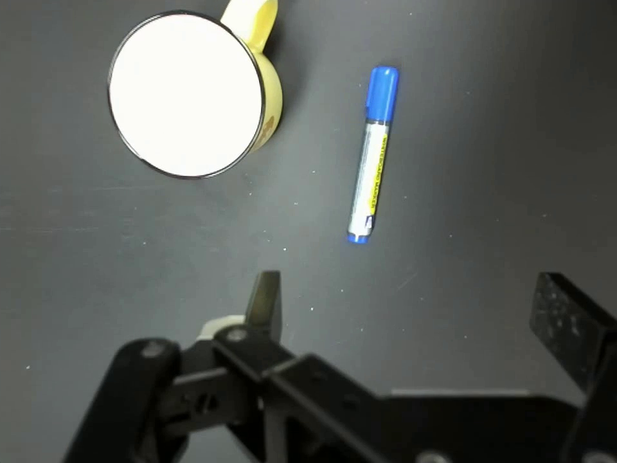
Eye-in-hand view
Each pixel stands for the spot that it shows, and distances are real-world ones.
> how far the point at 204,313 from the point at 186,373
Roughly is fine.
315 mm
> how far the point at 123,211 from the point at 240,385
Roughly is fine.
328 mm
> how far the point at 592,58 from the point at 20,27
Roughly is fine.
425 mm
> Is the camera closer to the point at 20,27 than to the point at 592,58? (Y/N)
N
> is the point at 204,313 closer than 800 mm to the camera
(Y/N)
Y
